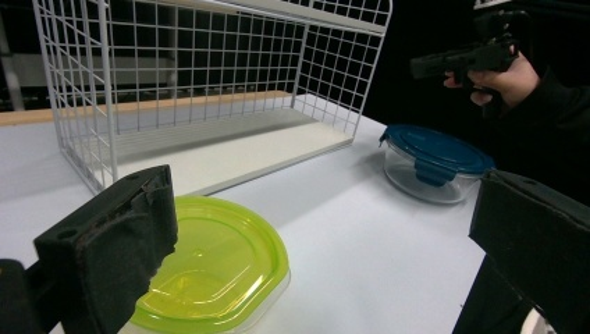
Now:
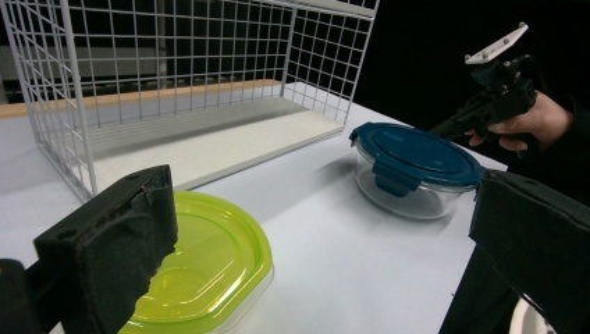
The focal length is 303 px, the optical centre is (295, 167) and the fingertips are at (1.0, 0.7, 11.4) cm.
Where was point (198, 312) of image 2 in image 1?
[216, 312]
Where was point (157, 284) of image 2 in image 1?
[174, 285]
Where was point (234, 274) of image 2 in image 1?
[251, 278]
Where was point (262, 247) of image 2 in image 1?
[278, 252]
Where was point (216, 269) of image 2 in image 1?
[233, 273]
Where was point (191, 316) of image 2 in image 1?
[208, 316]
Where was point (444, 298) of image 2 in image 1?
[452, 309]
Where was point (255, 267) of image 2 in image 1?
[271, 272]
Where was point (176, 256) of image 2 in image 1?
[195, 259]
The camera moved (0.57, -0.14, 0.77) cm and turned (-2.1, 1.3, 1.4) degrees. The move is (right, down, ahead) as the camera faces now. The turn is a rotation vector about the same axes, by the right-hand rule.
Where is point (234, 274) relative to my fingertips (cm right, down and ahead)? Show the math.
In image 1: (251, 278)
Lens distortion: small
Corrected for the turn = (251, 278) rotated by (2.1, -1.3, -1.4) degrees = (247, 267)
Disparity in x = 247 − 234 = 13 px
Pixels from centre = 247 − 295 = -48 px
Depth = (focal length × move right − pixels from centre × move ahead) / disparity = (303 × 0.57 − (-48) × 0.77) / 13 = (172.71 − (-36.96)) / 13 = 209.67 / 13 = 16.1 cm
Right of the camera = (x − centre x) × depth / focal length = (234 − 295) × 16.1 / 303 = -3.2 cm
Down from the camera = (y − centre y) × depth / focal length = (274 − 167) × 16.1 / 303 = 5.7 cm
From the fingertips = (right, down, depth) − fingertips = (-3.2, 5.7, 16.1) − (1.0, 0.7, 11.4) = (-4.2, 5.0, 4.7) cm
Would closing now pinch that exact spot? no
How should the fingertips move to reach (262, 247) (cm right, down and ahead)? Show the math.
In image 1: (278, 252)
Lens distortion: small
Corrected for the turn = (278, 252) rotated by (2.1, -1.3, -1.4) degrees = (273, 241)
Disparity in x = 273 − 262 = 11 px
Pixels from centre = 273 − 295 = -22 px
Depth = (focal length × move right − pixels from centre × move ahead) / disparity = (303 × 0.57 − (-22) × 0.77) / 11 = (172.71 − (-16.94)) / 11 = 189.65 / 11 = 17.2 cm
Right of the camera = (x − centre x) × depth / focal length = (262 − 295) × 17.2 / 303 = -1.9 cm
Down from the camera = (y − centre y) × depth / focal length = (247 − 167) × 17.2 / 303 = 4.5 cm
From the fingertips = (right, down, depth) − fingertips = (-1.9, 4.5, 17.2) − (1.0, 0.7, 11.4) = (-2.9, 3.8, 5.8) cm
Would closing now pinch that exact spot? no
